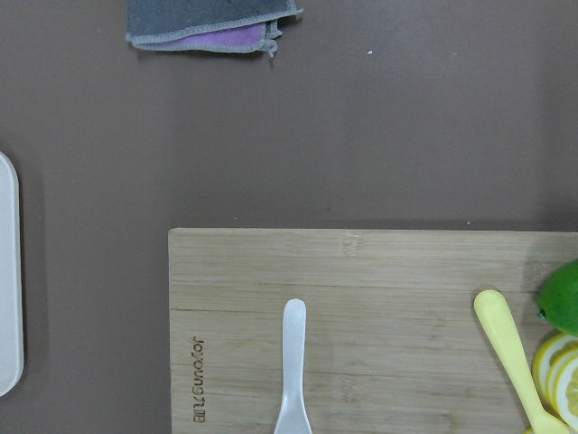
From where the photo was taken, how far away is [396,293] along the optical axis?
1.010ft

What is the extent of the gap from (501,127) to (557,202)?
6.8cm

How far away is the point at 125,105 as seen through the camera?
34.7 cm

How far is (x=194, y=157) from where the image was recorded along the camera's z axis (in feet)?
1.12

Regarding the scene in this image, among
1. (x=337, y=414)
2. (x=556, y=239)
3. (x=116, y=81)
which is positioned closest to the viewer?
(x=556, y=239)

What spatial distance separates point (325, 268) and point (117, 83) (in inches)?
9.00

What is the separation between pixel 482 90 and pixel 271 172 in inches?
6.68

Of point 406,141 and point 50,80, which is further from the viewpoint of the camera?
point 50,80

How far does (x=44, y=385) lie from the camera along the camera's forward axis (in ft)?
1.21

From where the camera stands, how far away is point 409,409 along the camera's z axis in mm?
312

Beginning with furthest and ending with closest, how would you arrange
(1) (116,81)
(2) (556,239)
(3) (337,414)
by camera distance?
1. (1) (116,81)
2. (3) (337,414)
3. (2) (556,239)

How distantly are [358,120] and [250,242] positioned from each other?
0.13 metres

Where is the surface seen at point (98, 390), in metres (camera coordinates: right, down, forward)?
(-0.166, 0.152, 0.362)

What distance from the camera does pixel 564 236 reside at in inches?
11.51

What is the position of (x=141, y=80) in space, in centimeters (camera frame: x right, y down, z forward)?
(-12.2, -11.1, 34.4)

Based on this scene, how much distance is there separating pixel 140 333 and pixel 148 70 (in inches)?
8.68

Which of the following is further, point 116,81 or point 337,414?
point 116,81

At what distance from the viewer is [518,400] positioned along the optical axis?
30.0 cm

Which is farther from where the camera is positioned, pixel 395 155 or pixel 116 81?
pixel 116 81

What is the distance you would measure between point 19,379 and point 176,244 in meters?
0.20

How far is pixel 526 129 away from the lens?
0.30 m

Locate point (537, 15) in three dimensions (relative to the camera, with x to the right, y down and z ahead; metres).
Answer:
(0.180, -0.145, 0.300)

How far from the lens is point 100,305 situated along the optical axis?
0.36m
